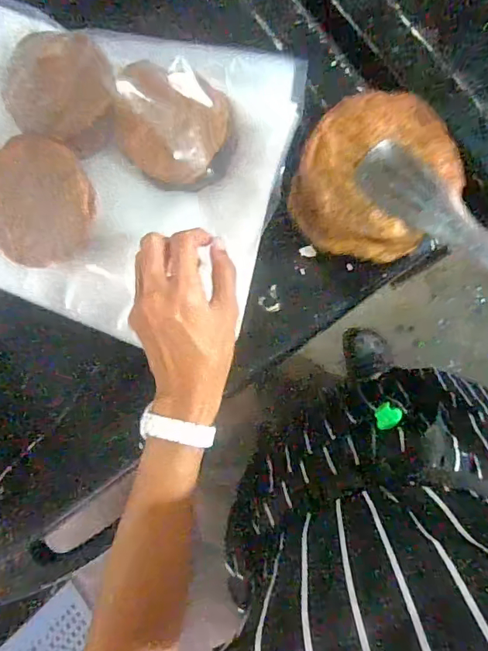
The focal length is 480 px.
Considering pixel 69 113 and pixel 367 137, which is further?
pixel 69 113

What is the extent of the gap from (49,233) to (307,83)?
0.892ft

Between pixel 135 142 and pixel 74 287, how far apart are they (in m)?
0.15

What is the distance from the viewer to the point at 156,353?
0.35 meters

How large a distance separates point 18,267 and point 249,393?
0.25 meters

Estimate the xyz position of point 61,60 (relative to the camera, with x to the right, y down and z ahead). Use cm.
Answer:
(-16.3, -23.7, 42.6)

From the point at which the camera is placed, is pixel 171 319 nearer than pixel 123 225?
Yes

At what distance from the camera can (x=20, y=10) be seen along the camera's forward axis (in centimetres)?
44.5

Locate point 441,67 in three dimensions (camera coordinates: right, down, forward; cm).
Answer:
(17.5, -22.9, 41.6)

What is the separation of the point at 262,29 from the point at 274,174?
0.445 feet

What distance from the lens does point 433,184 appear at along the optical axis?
31.4cm

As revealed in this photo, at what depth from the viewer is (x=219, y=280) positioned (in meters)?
0.36

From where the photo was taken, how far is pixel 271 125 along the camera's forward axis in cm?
42.1

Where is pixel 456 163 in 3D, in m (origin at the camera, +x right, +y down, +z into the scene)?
(0.144, -0.110, 0.319)

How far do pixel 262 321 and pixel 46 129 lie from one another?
0.26 metres

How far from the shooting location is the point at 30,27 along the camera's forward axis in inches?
17.38

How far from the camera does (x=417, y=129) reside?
324mm

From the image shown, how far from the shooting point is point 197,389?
1.150 feet

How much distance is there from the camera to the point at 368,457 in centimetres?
41.5

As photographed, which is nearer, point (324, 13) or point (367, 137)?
point (367, 137)

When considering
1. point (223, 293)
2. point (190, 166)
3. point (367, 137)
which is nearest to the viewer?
point (367, 137)

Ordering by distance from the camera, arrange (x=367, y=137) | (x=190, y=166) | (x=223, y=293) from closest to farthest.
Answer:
(x=367, y=137)
(x=223, y=293)
(x=190, y=166)

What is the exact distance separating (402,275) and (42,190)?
1.081ft
